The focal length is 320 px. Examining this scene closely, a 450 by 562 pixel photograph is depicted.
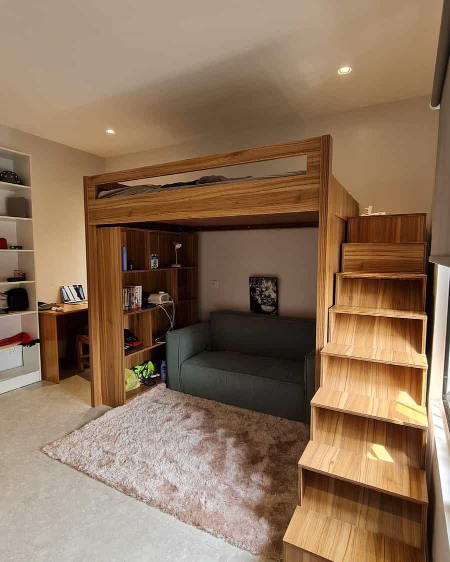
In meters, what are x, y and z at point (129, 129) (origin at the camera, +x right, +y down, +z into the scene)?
(-1.04, -1.65, 3.54)

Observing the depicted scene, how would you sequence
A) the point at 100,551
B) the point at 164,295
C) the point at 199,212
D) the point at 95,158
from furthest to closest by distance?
the point at 95,158
the point at 164,295
the point at 199,212
the point at 100,551

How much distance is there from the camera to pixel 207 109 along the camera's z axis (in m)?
3.06

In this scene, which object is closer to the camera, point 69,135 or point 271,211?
point 271,211

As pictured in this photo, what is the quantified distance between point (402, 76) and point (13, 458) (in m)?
3.97

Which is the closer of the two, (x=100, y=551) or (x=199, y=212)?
(x=100, y=551)

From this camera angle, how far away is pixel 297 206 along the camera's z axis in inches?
77.7

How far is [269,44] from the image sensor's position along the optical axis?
210cm

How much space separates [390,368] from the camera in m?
1.81

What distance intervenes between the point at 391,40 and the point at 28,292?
394 cm

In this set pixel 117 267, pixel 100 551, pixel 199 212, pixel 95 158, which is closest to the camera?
pixel 100 551

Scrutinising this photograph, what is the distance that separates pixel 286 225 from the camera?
10.9ft

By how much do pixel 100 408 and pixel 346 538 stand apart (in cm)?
229

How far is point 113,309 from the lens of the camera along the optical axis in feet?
9.53

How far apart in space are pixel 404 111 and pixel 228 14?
1829 mm

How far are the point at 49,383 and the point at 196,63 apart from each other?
342 centimetres

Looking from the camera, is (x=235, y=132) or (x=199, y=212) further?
(x=235, y=132)

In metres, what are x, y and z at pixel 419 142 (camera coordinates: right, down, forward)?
(1.67, -1.19, 2.78)

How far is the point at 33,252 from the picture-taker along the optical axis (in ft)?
11.5

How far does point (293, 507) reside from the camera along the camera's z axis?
5.82ft

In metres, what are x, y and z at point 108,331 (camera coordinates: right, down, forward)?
(-1.06, 0.46, 2.96)

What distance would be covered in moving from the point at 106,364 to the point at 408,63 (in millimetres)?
3402

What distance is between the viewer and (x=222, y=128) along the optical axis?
3535 millimetres
